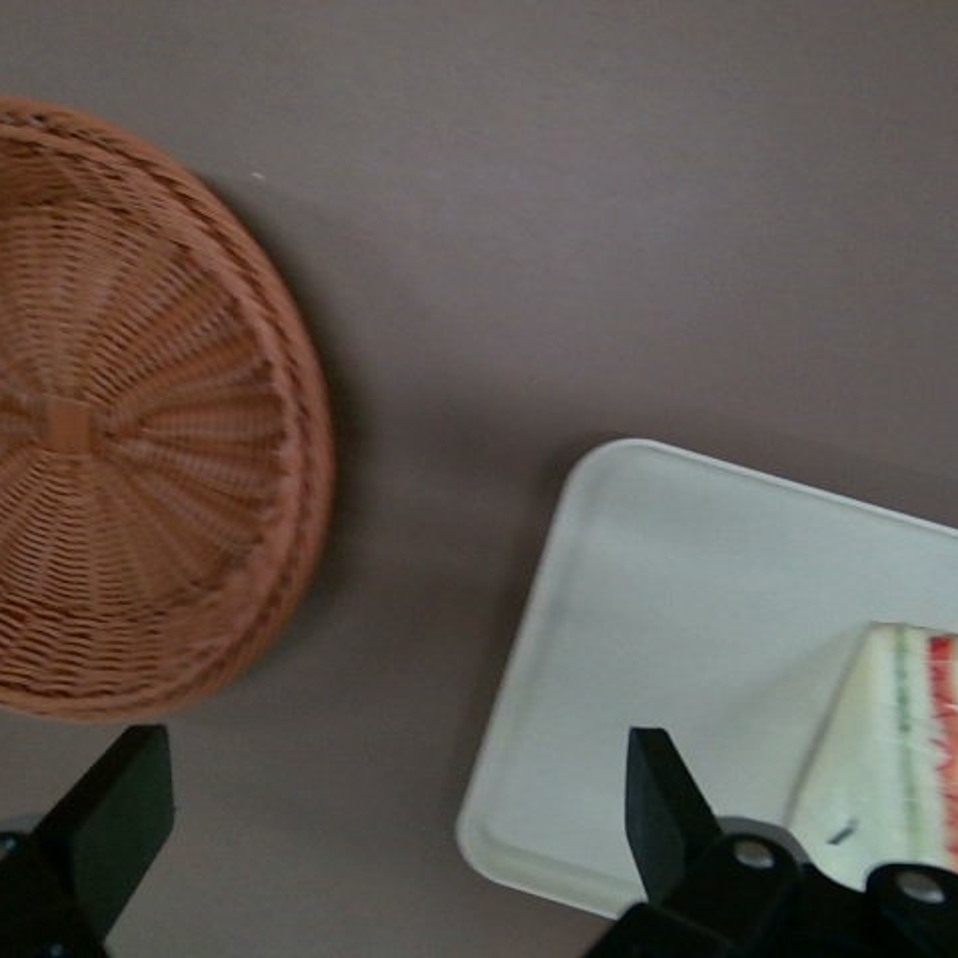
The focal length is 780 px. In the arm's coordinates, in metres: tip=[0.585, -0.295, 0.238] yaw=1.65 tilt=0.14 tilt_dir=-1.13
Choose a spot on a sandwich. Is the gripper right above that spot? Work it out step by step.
Sandwich: pixel (905, 749)
Going straight down, the gripper lands at: (497, 493)
Error right in the image: about 0.188 m
Error up in the image: about -0.105 m
Image right, in the arm's axes = (cos(yaw), sin(yaw)) = (cos(1.65), sin(1.65)) = (-0.079, 0.997)
Image up, in the arm's axes = (-sin(yaw), cos(yaw)) = (-0.997, -0.079)
Move = error right * image right + error up * image up = 0.188 * (-0.079, 0.997) + (-0.105) * (-0.997, -0.079) = (0.090, 0.196) m
New position = tip + move = (0.585, -0.295) + (0.090, 0.196) = (0.675, -0.099) m
Length of the move = sqrt(0.090^2 + 0.196^2) = 0.216 m
Lined up (within 0.02 m)? 0.216 >= 0.02, so no
